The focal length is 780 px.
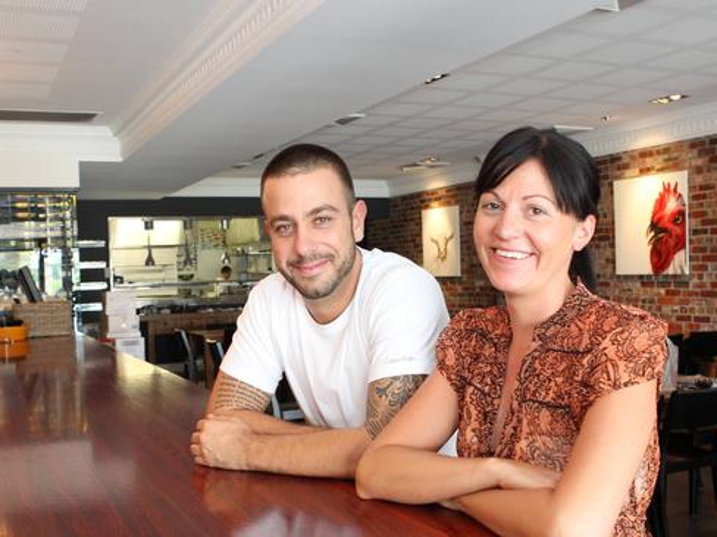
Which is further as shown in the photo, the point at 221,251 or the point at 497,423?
the point at 221,251

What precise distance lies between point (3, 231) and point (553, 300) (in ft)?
25.0

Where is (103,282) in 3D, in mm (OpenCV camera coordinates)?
(-3945, 217, 12070)

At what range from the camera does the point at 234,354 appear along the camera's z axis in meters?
2.16

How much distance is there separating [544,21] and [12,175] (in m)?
5.94

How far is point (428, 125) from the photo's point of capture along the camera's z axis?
7.90 m

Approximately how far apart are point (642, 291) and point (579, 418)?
7.63 m

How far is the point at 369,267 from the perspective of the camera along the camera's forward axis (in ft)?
6.71

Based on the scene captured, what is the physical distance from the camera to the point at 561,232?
4.80 ft

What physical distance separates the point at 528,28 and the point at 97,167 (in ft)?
19.1

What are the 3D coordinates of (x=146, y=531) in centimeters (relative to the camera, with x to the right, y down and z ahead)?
(-33, 41, 121)

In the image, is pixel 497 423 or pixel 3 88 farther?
pixel 3 88

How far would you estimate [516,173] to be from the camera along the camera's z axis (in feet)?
4.78

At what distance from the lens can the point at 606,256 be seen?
29.3 ft

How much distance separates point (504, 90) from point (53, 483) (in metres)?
5.51

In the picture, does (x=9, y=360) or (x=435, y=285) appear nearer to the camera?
(x=435, y=285)

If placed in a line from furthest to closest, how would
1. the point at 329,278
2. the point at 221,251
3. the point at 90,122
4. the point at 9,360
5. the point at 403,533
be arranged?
the point at 221,251
the point at 90,122
the point at 9,360
the point at 329,278
the point at 403,533

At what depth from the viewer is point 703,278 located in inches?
306

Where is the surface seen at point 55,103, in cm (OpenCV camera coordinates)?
(-255, -139, 656)

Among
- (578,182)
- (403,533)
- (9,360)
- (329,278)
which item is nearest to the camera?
(403,533)

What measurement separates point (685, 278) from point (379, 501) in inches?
291

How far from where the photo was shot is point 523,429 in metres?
1.41

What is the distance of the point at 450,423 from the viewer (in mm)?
1562
